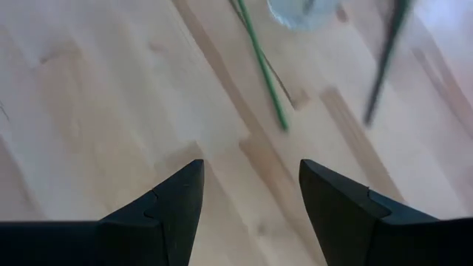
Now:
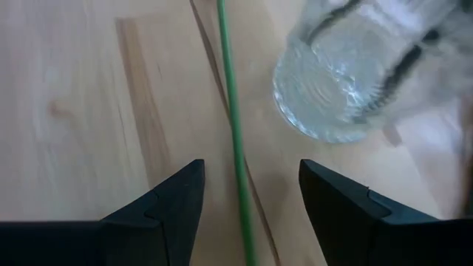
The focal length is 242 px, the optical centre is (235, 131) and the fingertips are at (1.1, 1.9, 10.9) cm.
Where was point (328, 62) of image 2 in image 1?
out of view
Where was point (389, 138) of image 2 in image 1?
[339, 16]
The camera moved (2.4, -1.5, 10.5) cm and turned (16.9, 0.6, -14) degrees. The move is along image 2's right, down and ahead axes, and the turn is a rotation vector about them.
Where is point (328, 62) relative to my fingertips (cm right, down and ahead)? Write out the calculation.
Same point in image 1: out of view, so can't triangulate
Depth ≈ 13.1 cm
Right of the camera = (x − centre x) × depth ÷ focal length = (328 − 235) × 13.1 ÷ 242 = 5.0 cm
Down from the camera = (y − centre y) × depth ÷ focal length = (62 − 131) × 13.1 ÷ 242 = -3.7 cm
Offset = (right, down, depth) − fingertips = (5.0, -3.7, 13.1) − (1.1, 1.9, 10.9) = (3.9, -5.6, 2.2) cm
Would the fingertips close on that exact spot? no
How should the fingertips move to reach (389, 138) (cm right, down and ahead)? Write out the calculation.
Same point in image 1: (339, 16)
Lens distortion: small
With the camera's turn undone = (339, 16) rotated by (-16.9, -0.6, 14) degrees = (343, 120)
Parallax in x = 343 − 389 = -46 px
Pixels from centre = 343 − 235 = 108 px
Depth = (focal length × move right − pixels from centre × move ahead) ÷ parallax = (242 × 2.4 − 108 × 10.5) ÷ (-46) = (580.8 − 1134) ÷ (-46) = -553.2 ÷ (-46) = 12.0 cm
Right of the camera = (x − centre x) × depth ÷ focal length = (389 − 235) × 12.0 ÷ 242 = 7.6 cm
Down from the camera = (y − centre y) × depth ÷ focal length = (138 − 131) × 12.0 ÷ 242 = 0.3 cm
Offset = (right, down, depth) − fingertips = (7.6, 0.3, 12.0) − (1.1, 1.9, 10.9) = (6.5, -1.6, 1.1) cm
Would the fingertips close on that exact spot? no
